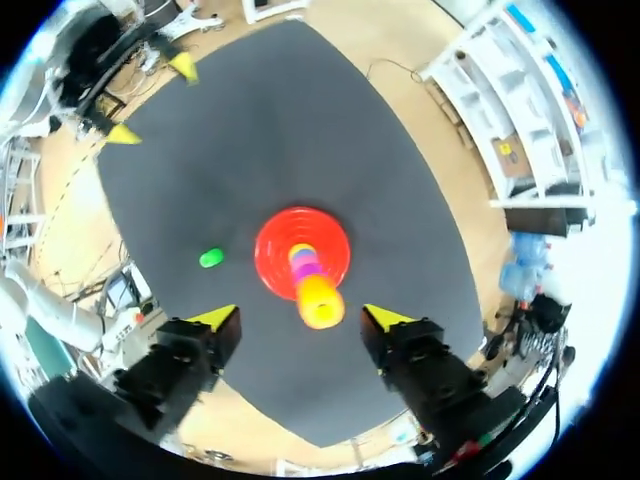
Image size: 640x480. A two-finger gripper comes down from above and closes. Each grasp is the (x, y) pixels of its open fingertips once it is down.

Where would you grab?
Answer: [[207, 245], [220, 268]]

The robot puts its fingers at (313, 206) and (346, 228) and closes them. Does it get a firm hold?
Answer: No

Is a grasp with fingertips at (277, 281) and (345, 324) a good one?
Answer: Yes

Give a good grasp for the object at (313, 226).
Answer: [[285, 302], [347, 285]]

